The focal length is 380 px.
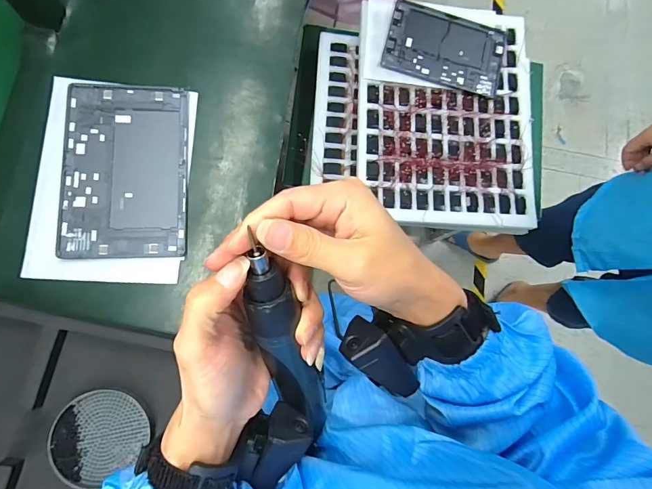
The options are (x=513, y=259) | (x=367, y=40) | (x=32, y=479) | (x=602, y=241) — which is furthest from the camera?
(x=513, y=259)

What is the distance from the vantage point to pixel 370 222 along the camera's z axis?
8.27 inches

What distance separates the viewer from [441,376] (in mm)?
273

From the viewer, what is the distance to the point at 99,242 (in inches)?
20.48

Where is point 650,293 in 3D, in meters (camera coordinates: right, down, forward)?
(0.506, 0.076, 0.598)

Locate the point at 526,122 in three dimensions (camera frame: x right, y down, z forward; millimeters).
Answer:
(435, -264, 823)

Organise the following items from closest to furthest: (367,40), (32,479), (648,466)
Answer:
(648,466), (32,479), (367,40)

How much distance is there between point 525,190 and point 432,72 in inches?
12.58

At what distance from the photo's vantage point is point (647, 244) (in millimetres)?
605

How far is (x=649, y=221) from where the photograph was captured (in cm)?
61.2

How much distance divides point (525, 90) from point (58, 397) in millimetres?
1019

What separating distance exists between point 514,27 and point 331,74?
437 millimetres

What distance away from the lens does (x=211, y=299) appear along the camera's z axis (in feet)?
0.62

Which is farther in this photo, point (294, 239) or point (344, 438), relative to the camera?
point (344, 438)

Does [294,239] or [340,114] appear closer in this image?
[294,239]

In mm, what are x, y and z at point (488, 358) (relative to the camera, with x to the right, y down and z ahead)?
(109, 76, 257)

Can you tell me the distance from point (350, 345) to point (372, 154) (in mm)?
573

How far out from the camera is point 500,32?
0.85 m

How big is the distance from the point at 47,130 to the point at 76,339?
0.974 feet

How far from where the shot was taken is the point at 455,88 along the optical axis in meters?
0.81

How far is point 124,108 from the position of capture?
55.5 centimetres

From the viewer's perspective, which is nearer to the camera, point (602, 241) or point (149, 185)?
point (149, 185)

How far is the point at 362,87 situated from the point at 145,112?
43.9cm
